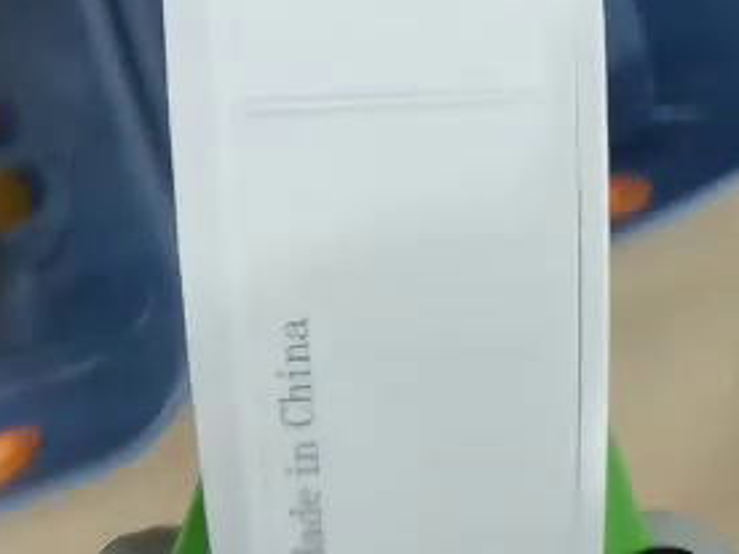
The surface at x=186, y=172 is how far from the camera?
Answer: Approx. 10.2 cm
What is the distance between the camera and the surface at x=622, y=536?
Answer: Approx. 11.9 cm
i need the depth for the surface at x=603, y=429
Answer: Approx. 10.8 cm
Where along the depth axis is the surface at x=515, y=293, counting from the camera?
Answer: Approx. 10.4 cm
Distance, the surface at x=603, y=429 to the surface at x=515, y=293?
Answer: Approx. 2.0 cm
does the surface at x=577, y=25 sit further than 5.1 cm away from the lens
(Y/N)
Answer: Y
